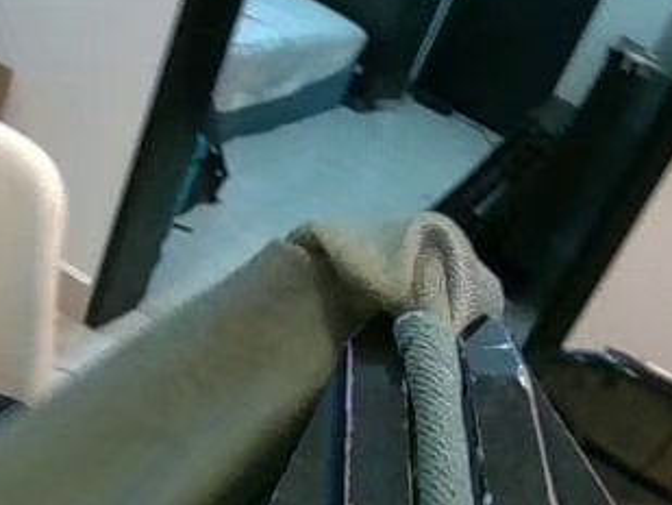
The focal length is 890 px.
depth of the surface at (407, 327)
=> I'd say 9.0 centimeters.
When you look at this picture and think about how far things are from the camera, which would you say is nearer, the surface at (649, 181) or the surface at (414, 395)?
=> The surface at (414, 395) is closer.
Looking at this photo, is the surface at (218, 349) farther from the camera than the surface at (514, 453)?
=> yes
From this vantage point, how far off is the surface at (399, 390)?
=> Roughly 8.3 centimeters from the viewpoint.
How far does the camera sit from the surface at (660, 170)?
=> Approximately 122.9 centimeters.
